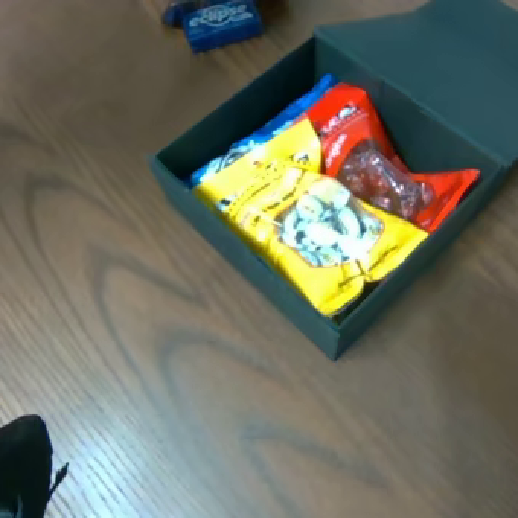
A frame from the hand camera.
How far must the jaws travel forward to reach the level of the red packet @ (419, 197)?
Looks like 28.8 centimetres.
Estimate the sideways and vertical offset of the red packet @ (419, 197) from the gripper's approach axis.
You'd move 9.8 centimetres to the right and 3.1 centimetres down.
